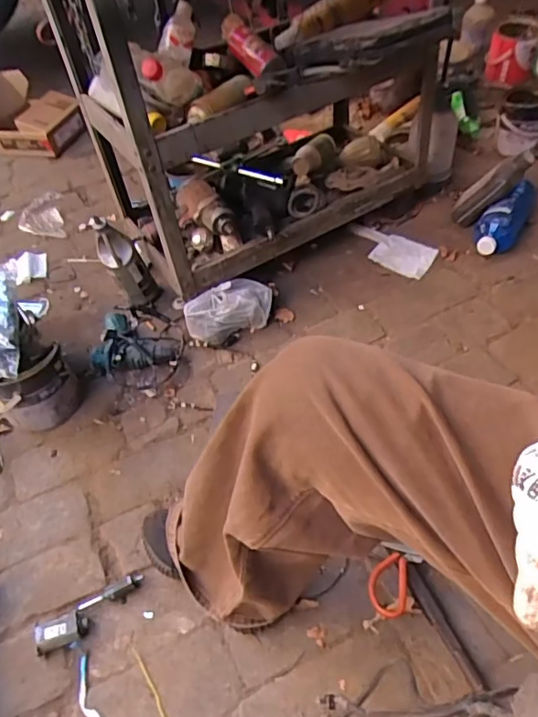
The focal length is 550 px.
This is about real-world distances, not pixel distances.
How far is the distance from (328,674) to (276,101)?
0.891 metres

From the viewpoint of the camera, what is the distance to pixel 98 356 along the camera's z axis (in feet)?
3.644

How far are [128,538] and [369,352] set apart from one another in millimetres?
605

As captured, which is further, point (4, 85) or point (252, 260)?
point (4, 85)

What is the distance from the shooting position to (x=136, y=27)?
1.056 m

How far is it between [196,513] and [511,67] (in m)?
1.887

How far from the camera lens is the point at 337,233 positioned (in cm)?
129.3

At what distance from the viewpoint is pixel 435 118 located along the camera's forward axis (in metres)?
1.320

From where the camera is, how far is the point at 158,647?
78.5cm

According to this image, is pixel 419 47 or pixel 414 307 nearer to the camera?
pixel 419 47

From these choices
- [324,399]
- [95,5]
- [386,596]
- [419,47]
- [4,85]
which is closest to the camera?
[324,399]

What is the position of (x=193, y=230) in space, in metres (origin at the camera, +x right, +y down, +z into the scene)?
(-0.159, -0.268, 1.156)

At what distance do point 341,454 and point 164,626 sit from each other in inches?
20.13

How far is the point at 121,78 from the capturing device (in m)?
0.786

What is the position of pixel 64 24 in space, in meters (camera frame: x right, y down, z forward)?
(-0.343, -0.561, 0.923)

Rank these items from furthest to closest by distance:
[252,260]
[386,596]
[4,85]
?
[4,85], [252,260], [386,596]

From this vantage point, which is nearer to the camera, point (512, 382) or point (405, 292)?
point (512, 382)

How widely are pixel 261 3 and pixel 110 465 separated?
1007mm

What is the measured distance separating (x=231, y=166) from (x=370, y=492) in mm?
975

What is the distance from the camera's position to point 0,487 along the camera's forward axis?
0.977 meters

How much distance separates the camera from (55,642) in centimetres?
78.0

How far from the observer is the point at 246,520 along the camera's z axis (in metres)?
0.533

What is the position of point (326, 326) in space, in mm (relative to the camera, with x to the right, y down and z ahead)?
(120, -68, 1159)
